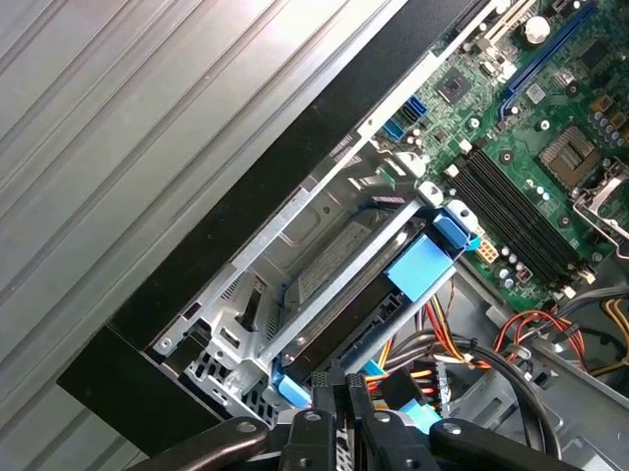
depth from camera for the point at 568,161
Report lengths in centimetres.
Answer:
~33.7 cm
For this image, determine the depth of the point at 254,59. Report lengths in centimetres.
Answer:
~33.2 cm
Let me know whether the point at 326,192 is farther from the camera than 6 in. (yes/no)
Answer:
yes
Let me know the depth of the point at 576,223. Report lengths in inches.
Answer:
~13.5 in
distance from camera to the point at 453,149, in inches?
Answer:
~13.0 in
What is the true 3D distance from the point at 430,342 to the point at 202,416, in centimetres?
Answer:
~19.1 cm
